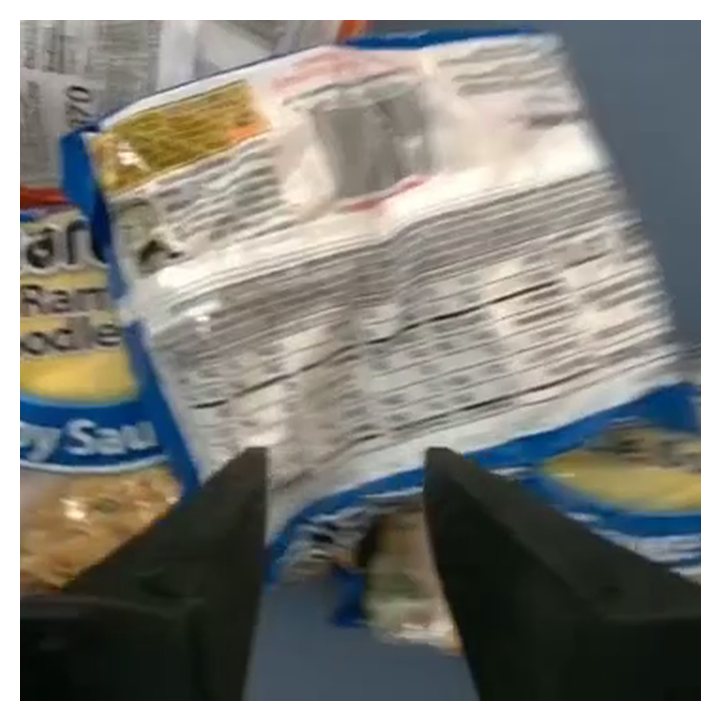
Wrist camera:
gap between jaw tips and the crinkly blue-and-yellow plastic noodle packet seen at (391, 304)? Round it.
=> 2 inches
